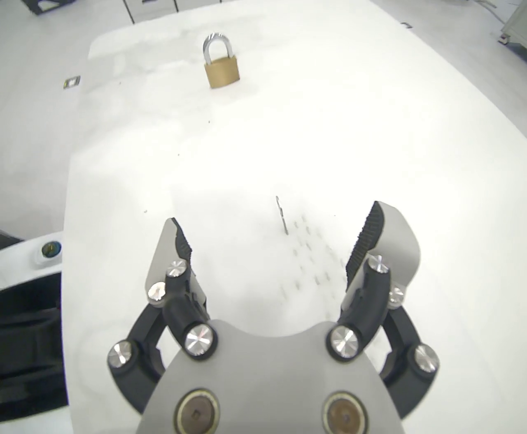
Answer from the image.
Q1. Given the thin key and the padlock, return the one closer to the camera.
A1. The thin key

Q2. What does the padlock measure across in centimeters?
A2. About 4.3 cm

